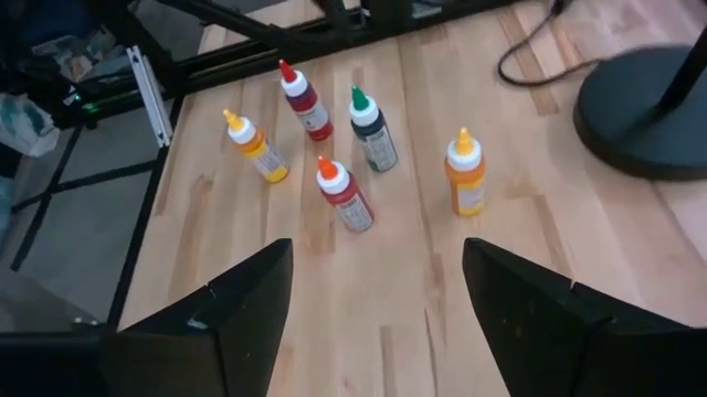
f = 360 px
If you want to line up with the small food coloring bottle at (465,167), is it a left or a right move? Answer in JSON.
Answer:
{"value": "right"}
How far in front of the tool tip does the white cap at (335,185) sit along the gripper's pointing direction, ignoring sideways offset in centimeters? No need to be exact. Answer in JSON.
Answer:
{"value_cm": 21}
If the gripper were to line up with the white cap at (335,185), would it shift left or right? Answer in JSON.
Answer:
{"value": "left"}
